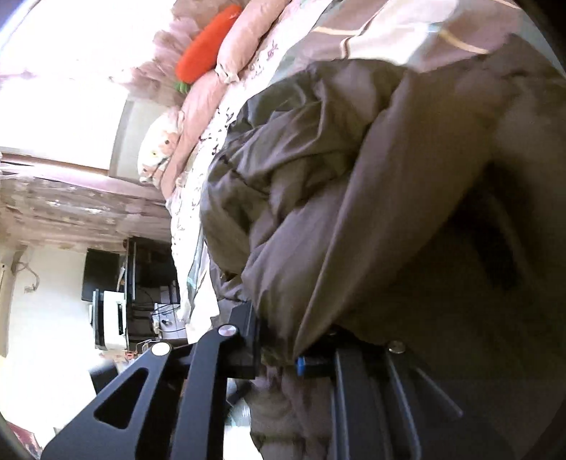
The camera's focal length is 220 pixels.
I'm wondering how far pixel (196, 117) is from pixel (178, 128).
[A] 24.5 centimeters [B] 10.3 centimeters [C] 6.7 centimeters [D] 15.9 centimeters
B
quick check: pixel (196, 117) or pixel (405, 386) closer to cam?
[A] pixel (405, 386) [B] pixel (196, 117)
A
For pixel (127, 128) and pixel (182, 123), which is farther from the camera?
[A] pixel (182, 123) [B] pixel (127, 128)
B
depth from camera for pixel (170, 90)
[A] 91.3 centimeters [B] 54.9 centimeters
A
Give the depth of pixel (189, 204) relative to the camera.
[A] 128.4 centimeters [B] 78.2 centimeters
B
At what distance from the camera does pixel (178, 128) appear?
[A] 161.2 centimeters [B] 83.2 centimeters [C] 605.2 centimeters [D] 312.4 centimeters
B
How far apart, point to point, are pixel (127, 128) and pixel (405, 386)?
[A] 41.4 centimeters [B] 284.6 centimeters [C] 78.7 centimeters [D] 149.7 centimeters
D
